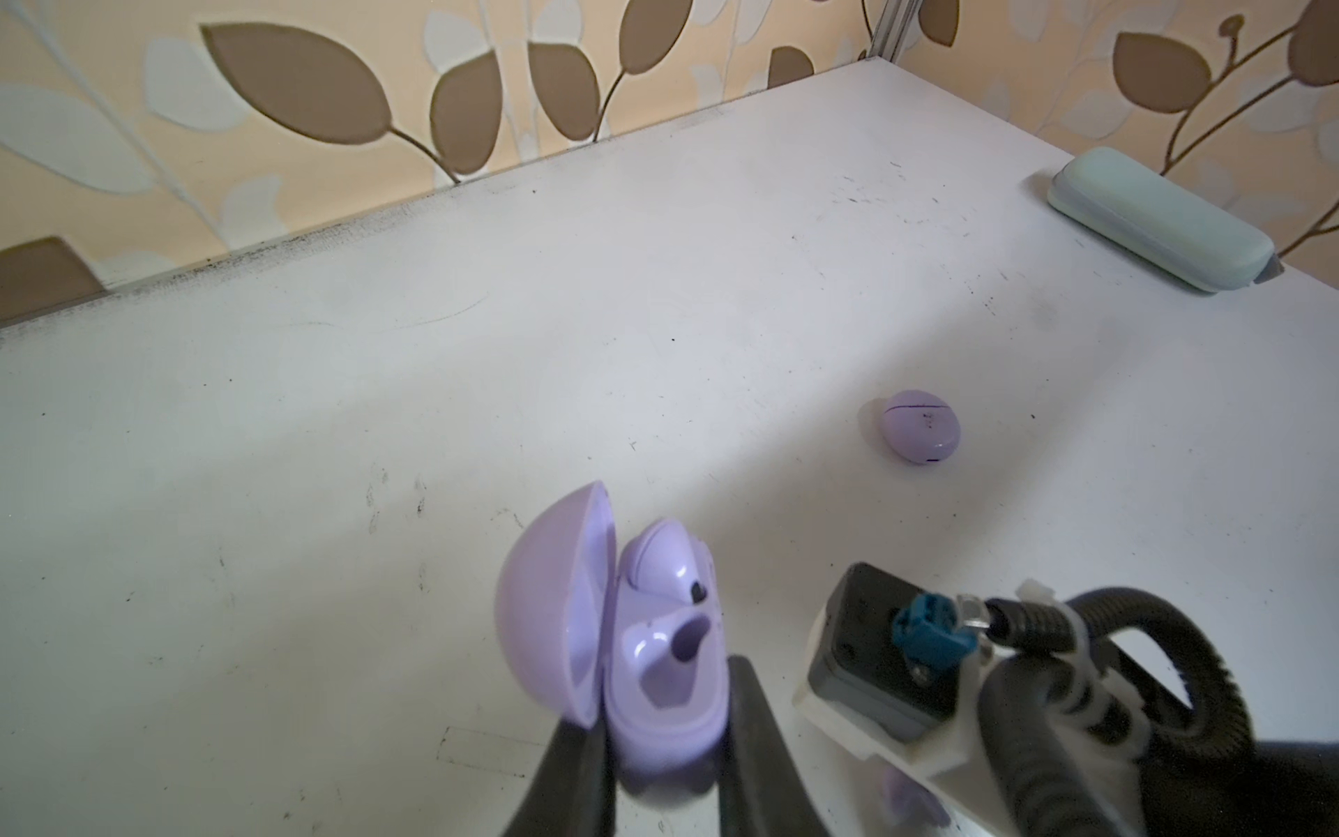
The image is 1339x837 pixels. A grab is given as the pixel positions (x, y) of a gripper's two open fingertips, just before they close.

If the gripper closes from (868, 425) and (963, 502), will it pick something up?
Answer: No

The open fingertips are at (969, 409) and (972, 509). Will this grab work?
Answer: No

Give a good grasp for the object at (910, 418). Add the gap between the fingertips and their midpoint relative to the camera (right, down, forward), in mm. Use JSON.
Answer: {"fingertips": [[870, 399], [962, 470]], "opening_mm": 70, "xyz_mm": [166, 11, 317]}

